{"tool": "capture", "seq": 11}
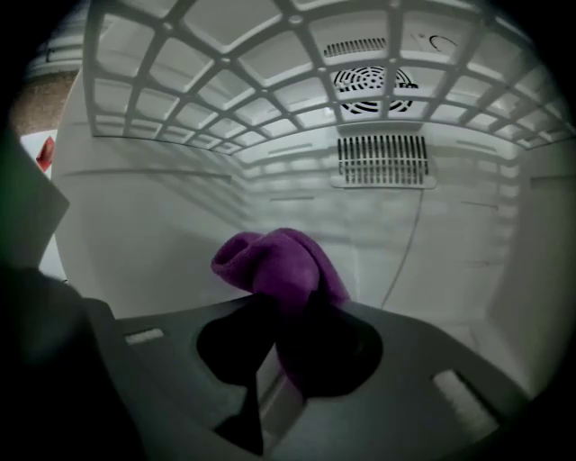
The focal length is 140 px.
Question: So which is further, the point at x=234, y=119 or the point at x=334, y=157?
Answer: point at x=334, y=157

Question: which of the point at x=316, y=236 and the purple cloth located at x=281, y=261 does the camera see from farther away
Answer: point at x=316, y=236

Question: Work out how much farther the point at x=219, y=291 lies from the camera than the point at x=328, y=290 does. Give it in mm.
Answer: 67

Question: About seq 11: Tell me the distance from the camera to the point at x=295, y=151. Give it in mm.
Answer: 142

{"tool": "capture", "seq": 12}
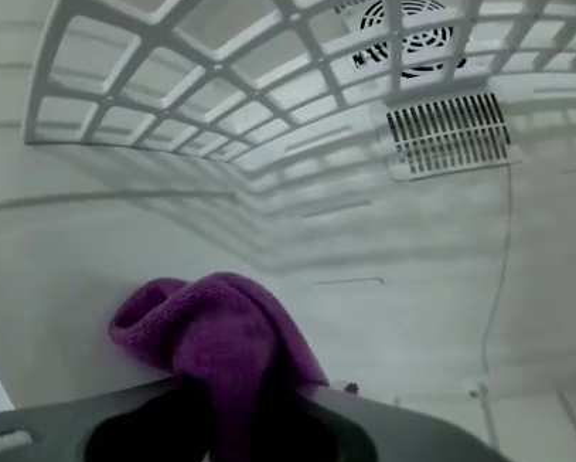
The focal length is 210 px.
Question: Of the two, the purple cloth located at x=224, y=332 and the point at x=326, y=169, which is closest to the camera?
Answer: purple cloth located at x=224, y=332

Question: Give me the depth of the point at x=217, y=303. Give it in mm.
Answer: 83

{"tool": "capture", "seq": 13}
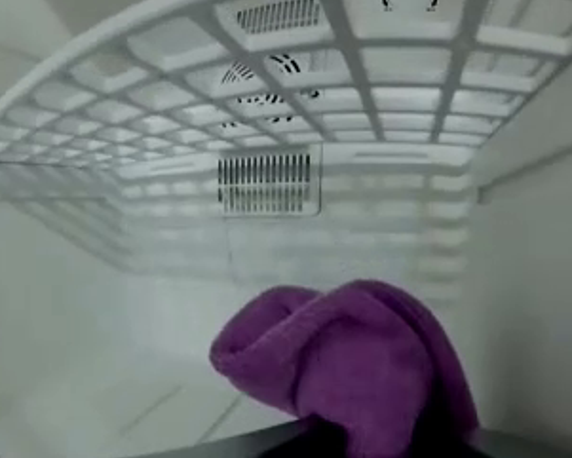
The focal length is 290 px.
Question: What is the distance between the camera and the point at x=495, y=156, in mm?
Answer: 132

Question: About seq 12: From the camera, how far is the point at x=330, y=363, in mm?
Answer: 179

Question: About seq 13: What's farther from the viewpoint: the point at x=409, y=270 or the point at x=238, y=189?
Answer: point at x=238, y=189

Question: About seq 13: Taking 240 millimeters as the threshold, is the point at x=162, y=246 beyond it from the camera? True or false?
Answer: true

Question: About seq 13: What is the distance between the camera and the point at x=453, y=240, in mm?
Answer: 187

